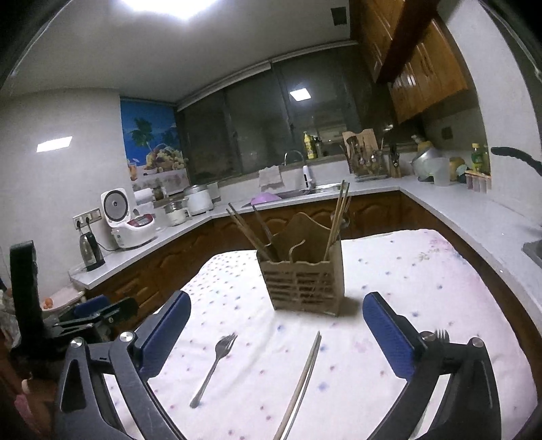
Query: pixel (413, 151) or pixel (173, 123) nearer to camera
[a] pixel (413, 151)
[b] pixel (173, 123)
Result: [a] pixel (413, 151)
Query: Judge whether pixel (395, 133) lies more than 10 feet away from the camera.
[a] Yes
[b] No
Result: [b] No
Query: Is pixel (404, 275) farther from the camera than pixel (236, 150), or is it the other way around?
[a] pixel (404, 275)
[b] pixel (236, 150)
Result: [b] pixel (236, 150)
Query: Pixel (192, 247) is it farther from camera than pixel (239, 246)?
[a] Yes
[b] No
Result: [b] No
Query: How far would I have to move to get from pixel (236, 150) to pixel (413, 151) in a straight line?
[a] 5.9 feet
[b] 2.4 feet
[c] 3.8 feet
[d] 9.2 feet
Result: [a] 5.9 feet
